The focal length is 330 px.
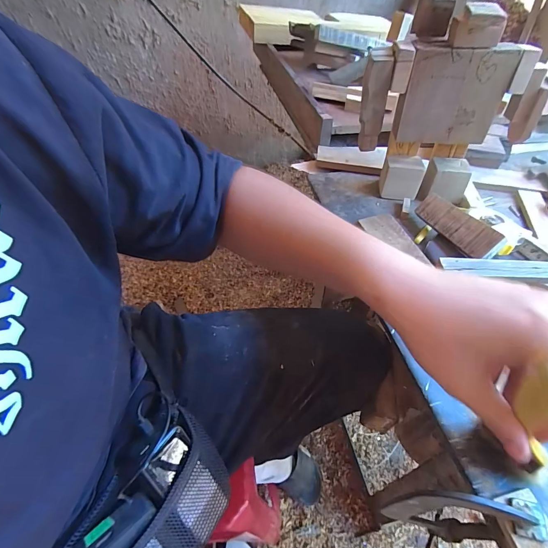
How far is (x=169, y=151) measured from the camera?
0.926 ft

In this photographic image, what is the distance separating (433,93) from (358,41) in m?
0.36

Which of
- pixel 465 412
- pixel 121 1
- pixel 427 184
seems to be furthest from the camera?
pixel 121 1

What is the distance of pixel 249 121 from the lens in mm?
1203

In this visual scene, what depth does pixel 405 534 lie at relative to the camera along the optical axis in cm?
73.7

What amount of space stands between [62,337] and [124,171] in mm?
118

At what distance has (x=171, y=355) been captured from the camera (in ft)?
1.50

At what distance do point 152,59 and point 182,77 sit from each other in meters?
0.09

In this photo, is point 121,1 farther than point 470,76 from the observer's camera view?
Yes

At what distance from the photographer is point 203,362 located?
458 mm

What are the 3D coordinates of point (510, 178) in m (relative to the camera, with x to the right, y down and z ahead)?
(0.372, -0.148, 0.484)

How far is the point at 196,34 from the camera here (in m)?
0.99

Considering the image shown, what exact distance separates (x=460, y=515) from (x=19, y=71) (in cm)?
111.3

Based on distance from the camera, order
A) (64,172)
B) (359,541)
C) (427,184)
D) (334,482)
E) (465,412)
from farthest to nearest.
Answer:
(334,482)
(359,541)
(427,184)
(465,412)
(64,172)

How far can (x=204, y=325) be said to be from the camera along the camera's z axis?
19.67 inches

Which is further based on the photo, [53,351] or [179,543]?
[179,543]

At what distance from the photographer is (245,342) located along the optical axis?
0.47 m

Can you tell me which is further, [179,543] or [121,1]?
[121,1]

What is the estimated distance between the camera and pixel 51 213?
0.21 metres

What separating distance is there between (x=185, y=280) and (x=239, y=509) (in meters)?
0.81

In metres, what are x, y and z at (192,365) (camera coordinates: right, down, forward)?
(-0.106, 0.126, 0.454)

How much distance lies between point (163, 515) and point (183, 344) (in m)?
0.20

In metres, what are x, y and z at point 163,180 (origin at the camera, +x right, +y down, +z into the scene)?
(-0.084, -0.072, 0.272)
